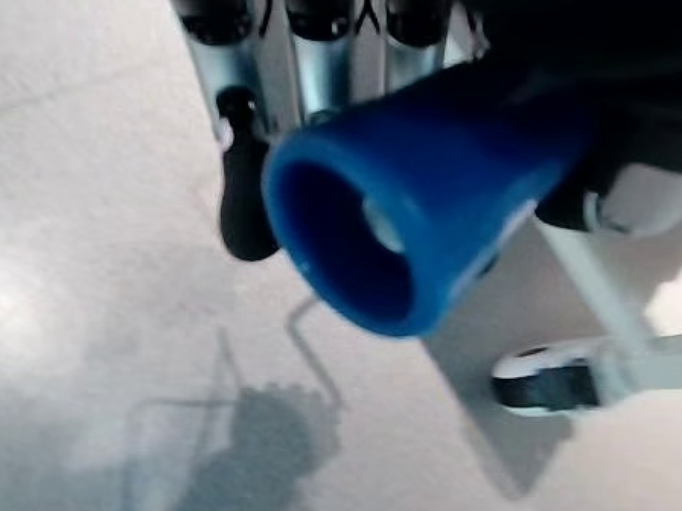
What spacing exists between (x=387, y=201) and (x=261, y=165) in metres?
0.052

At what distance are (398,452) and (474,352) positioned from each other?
0.495 feet

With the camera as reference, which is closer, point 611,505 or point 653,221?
point 653,221

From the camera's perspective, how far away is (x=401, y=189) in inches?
2.51

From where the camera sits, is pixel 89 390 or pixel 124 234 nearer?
pixel 89 390

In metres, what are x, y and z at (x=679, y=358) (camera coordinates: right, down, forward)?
(0.308, 0.092, 0.399)

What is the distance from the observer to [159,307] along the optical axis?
451 mm

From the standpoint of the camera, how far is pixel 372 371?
1.621ft

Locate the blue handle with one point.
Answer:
(411, 203)

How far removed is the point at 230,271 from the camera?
48.5 centimetres

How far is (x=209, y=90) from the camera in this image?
10.9cm

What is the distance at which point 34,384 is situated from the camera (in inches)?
15.72

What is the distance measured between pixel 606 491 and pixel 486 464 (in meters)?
0.183

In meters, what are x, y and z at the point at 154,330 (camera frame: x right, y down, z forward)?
(-0.166, 0.069, 0.443)

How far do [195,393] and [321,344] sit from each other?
0.127 m

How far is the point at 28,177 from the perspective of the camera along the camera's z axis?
18.03 inches

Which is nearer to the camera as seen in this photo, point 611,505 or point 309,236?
point 309,236

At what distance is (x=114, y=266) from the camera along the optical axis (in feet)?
1.484
